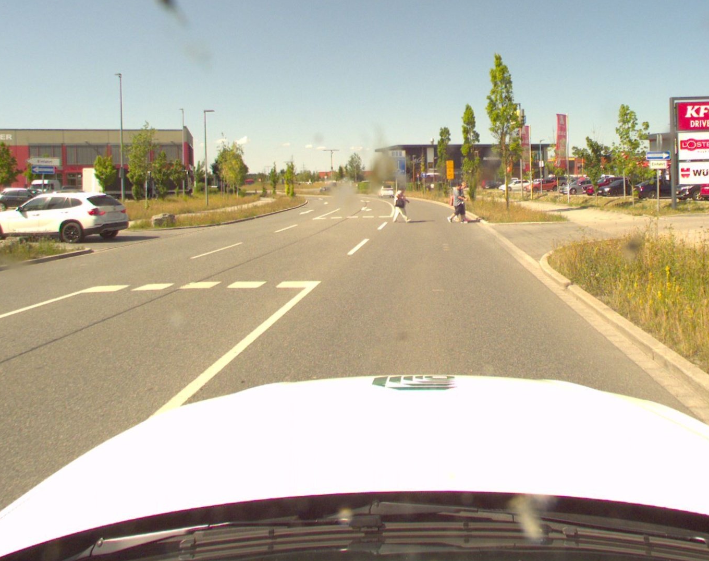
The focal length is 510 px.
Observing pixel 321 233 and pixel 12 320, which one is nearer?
pixel 12 320

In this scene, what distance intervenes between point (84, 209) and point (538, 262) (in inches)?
546

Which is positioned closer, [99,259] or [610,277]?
[610,277]

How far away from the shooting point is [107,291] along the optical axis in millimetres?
8313

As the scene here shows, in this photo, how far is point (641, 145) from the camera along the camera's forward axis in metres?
26.5

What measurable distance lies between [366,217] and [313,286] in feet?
50.0

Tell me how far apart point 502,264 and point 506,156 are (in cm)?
1379

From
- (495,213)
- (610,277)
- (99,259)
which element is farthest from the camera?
(495,213)

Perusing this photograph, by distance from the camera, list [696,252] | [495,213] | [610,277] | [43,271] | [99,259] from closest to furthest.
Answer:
[610,277], [696,252], [43,271], [99,259], [495,213]

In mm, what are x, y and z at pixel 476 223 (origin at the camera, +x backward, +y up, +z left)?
(-18878, 2142, -4739)

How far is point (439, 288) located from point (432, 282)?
44cm

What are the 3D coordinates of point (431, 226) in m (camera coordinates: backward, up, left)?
(-17.49, 1.84, -2.77)

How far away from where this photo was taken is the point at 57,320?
21.8 ft

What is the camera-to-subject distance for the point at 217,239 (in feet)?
53.5

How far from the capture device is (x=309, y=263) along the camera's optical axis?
10248 mm

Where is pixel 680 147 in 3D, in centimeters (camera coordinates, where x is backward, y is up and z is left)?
(-1783, 494, -1268)

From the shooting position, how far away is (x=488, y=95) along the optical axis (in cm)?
2098

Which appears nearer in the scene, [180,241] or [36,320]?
[36,320]

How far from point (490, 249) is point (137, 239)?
12.2m

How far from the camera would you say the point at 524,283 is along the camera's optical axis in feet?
24.7

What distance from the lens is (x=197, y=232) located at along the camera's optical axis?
19643mm

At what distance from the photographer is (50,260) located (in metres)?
13.0

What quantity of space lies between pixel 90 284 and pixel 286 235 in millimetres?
7762
